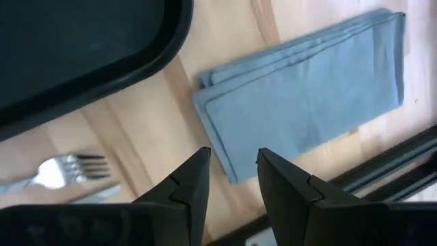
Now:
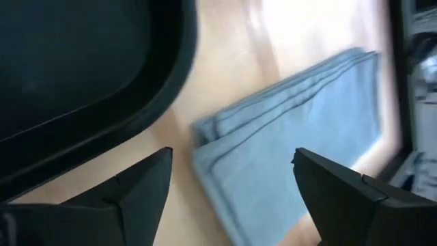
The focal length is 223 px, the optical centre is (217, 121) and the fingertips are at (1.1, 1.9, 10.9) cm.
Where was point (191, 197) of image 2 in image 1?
[192, 126]
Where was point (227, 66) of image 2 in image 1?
[228, 30]
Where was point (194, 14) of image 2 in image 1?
out of view
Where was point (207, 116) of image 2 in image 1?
[207, 68]
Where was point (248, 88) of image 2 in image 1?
[246, 48]
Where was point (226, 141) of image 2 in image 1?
[218, 88]
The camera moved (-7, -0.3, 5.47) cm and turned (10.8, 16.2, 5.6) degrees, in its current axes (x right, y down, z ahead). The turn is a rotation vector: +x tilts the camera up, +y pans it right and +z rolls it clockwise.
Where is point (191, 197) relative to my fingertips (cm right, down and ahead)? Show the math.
In image 1: (192, 126)
Lens distortion: small
With the camera's turn undone = (192, 126) rotated by (-10.8, -16.2, -5.6) degrees = (125, 177)
Shift in x = 125 - 191 = -66 px
Pixels from centre = 125 - 217 = -92 px
Depth = (focal length * move right - pixels from centre * move ahead) / shift = (223 * (-7) - (-92) * 5.47) / (-66) = (-1561 - (-503.24)) / (-66) = -1057.76 / (-66) = 16.0 cm
Right of the camera = (x - centre x) * depth / focal length = (191 - 217) * 16.0 / 223 = -1.9 cm
Down from the camera = (y - centre y) * depth / focal length = (197 - 121) * 16.0 / 223 = 5.5 cm
Offset = (right, down, depth) - fingertips = (-1.9, 5.5, 16.0) - (1.1, 1.9, 10.9) = (-3.0, 3.6, 5.1) cm
Is that point where the fingertips would close? no
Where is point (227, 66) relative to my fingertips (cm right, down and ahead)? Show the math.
In image 1: (228, 30)
Lens distortion: small
With the camera's turn undone = (228, 30) rotated by (-10.8, -16.2, -5.6) degrees = (158, 77)
Shift in x = 158 - 227 = -69 px
Pixels from centre = 158 - 217 = -59 px
Depth = (focal length * move right - pixels from centre * move ahead) / shift = (223 * (-7) - (-59) * 5.47) / (-69) = (-1561 - (-322.73)) / (-69) = -1238.27 / (-69) = 17.9 cm
Right of the camera = (x - centre x) * depth / focal length = (227 - 217) * 17.9 / 223 = 0.8 cm
Down from the camera = (y - centre y) * depth / focal length = (66 - 121) * 17.9 / 223 = -4.4 cm
Offset = (right, down, depth) - fingertips = (0.8, -4.4, 17.9) - (1.1, 1.9, 10.9) = (-0.3, -6.3, 7.0) cm
Is that point where the fingertips would close? no
